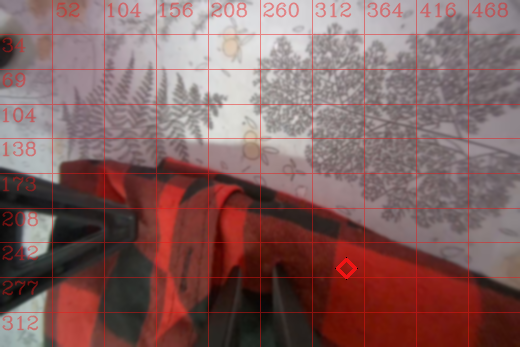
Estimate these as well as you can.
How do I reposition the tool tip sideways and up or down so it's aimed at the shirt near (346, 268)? The planar move that aligns the end effector with the shirt near (346, 268) is 3.7 cm to the right and 1.5 cm up.
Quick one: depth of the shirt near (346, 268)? The range from the camera to the shirt near (346, 268) is 8.2 cm.
